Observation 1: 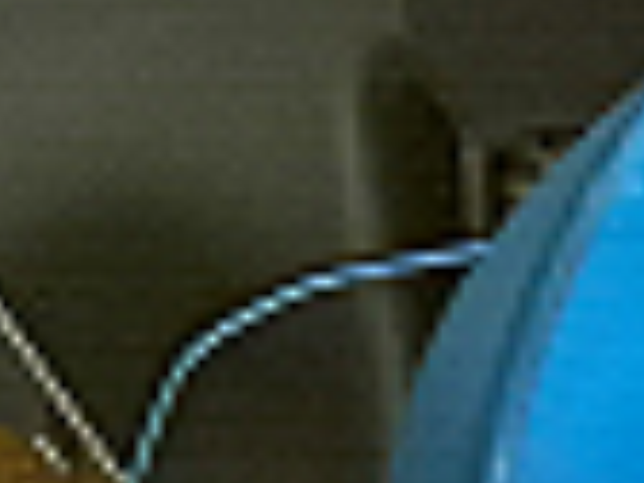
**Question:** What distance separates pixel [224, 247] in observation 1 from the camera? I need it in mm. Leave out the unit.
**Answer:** 436

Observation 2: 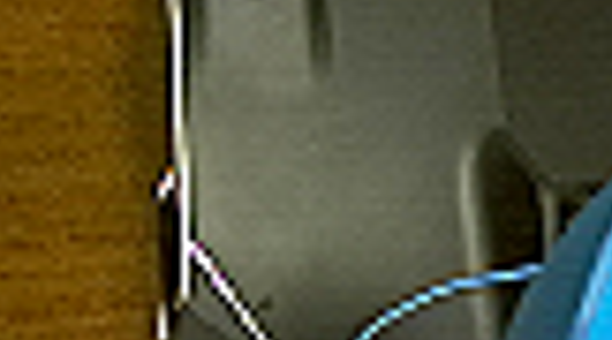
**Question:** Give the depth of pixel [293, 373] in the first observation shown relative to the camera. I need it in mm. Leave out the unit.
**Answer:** 436

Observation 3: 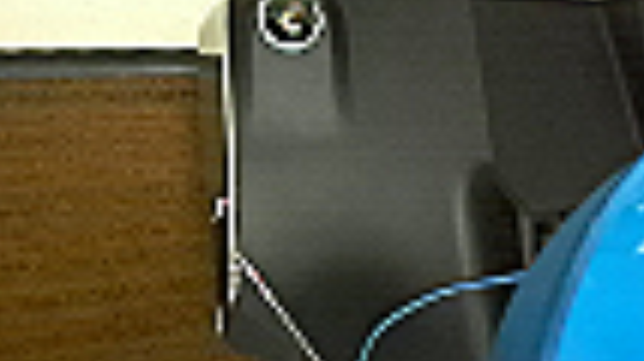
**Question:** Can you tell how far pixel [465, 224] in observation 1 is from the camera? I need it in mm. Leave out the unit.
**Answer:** 443

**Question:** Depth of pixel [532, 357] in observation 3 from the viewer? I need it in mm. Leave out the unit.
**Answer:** 148

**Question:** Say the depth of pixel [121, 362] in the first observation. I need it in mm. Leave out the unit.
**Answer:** 416

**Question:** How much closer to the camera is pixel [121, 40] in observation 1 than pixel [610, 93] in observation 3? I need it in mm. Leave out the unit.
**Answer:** 115

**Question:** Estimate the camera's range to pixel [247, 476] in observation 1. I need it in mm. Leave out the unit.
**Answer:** 425

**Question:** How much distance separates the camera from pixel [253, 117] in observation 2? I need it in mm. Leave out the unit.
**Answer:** 443

